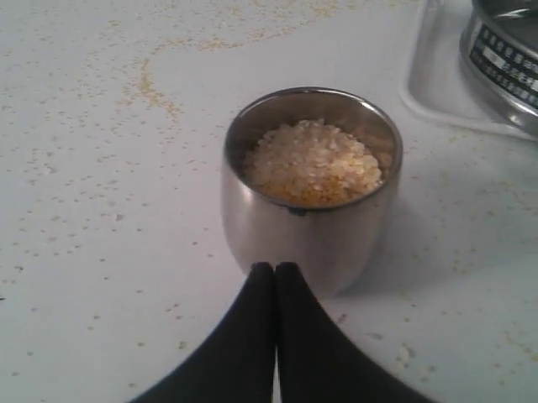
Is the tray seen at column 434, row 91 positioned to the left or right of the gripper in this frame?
right
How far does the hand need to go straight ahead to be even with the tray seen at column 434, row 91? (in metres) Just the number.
0.201
